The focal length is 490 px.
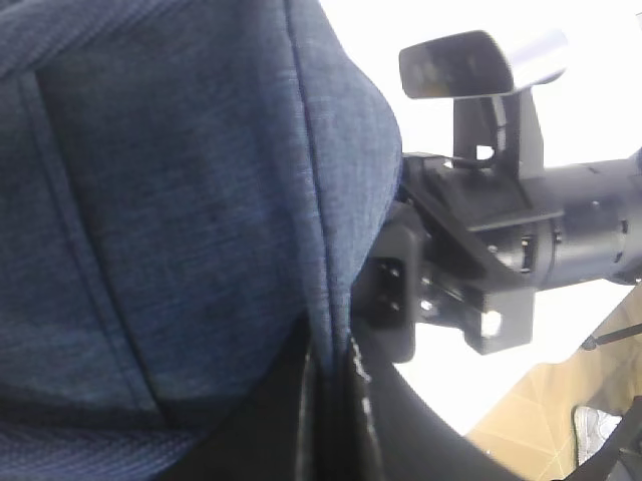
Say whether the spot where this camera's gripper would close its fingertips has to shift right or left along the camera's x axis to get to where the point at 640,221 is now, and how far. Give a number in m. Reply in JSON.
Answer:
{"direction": "right", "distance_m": 0.134}

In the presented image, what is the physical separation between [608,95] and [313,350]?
0.69 metres

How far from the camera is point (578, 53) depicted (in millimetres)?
609

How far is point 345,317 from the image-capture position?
104 mm

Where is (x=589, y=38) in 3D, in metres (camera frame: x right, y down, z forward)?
(0.336, -0.233, 0.624)

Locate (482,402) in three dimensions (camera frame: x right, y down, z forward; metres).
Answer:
(0.152, 0.169, 0.470)

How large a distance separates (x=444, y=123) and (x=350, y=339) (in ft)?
1.29

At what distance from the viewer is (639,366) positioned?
175.3 cm

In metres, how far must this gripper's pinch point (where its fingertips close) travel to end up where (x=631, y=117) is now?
0.71

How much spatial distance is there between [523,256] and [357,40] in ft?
0.88

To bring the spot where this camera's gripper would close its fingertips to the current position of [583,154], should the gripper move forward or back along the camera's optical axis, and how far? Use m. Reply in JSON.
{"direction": "forward", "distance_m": 0.483}

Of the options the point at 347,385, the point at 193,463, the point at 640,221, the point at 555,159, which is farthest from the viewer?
the point at 555,159

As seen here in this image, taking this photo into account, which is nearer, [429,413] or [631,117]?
[429,413]

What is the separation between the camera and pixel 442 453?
6.6 centimetres

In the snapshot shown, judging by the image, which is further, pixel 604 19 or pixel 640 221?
pixel 604 19

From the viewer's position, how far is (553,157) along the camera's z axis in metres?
0.57

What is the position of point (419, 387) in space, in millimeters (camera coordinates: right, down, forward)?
(85, 141, 428)

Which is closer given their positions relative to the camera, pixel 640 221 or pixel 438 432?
pixel 438 432

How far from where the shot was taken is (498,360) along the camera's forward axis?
18.96 inches

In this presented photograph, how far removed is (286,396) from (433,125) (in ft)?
1.34

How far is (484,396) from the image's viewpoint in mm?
472

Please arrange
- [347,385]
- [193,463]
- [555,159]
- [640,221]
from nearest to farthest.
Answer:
[193,463] → [347,385] → [640,221] → [555,159]

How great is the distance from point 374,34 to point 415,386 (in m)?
0.30

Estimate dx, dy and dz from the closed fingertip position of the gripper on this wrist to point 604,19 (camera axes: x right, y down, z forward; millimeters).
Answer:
(366, -298, 526)

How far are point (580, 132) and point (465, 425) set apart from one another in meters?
0.38

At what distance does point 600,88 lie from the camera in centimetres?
63.3

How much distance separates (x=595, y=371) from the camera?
5.248 ft
